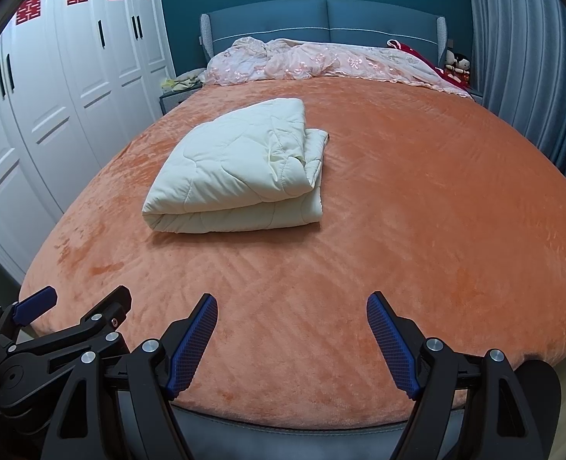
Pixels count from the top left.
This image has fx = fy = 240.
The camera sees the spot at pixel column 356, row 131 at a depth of 55.4 centimeters.
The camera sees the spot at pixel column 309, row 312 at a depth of 24.2 centimeters.
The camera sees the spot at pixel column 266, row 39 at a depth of 134.6 centimeters.
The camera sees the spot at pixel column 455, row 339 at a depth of 18.8 centimeters.
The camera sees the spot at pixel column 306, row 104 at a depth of 75.2 centimeters.
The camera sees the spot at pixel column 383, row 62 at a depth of 110.9 centimeters.
